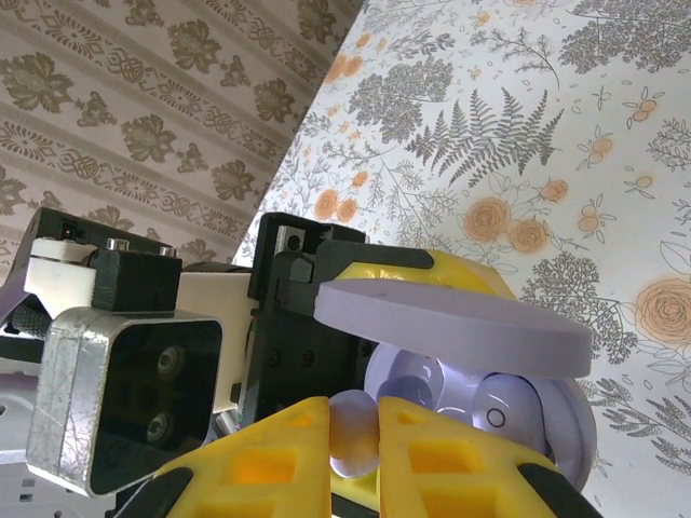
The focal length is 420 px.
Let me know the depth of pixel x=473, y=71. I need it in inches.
Approximately 16 inches.
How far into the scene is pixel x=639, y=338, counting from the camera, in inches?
Approximately 10 inches.
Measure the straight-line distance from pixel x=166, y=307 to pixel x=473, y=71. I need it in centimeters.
Approximately 40 centimeters.
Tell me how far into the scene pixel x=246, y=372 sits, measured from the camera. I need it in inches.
Approximately 6 inches.
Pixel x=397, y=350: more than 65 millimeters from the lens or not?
Yes.
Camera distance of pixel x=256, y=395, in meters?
Approximately 0.15 meters.
